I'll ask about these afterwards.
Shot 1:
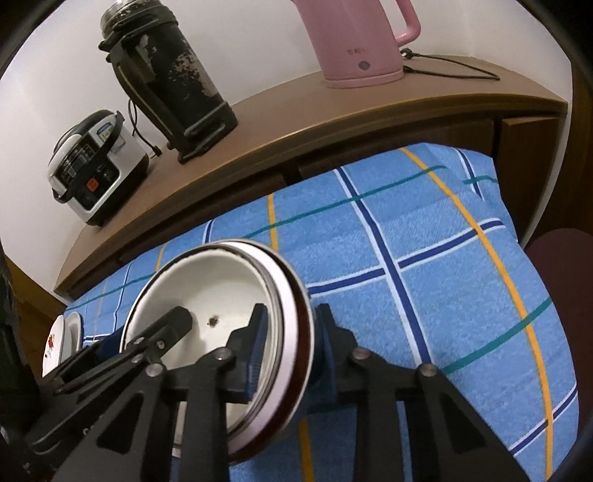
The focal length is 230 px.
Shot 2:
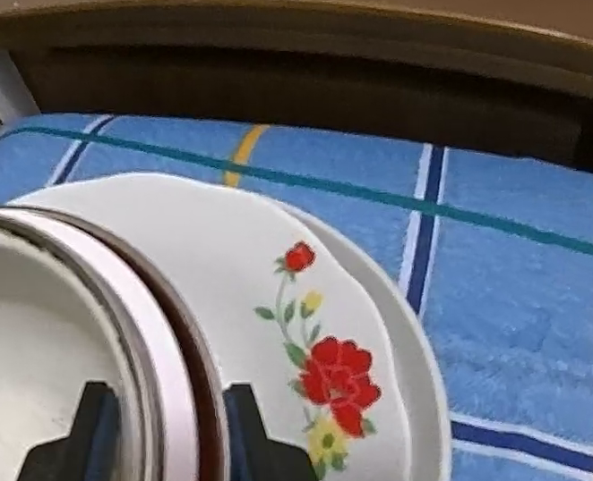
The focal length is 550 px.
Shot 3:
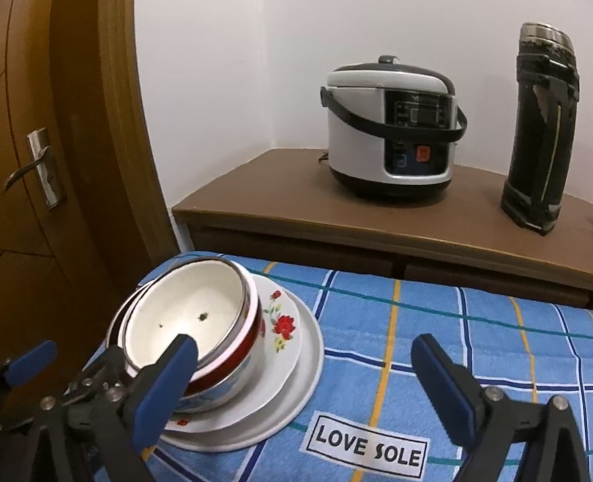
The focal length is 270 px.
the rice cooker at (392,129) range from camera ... 30.9cm
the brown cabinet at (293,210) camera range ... 38.2cm
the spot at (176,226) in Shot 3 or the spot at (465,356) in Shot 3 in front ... the spot at (465,356) in Shot 3
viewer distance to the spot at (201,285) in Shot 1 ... 13.8cm
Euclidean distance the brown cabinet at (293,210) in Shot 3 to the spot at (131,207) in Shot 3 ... 24.5cm
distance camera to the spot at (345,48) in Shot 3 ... 53.6cm
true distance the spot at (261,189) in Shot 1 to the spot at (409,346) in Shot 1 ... 23.1cm
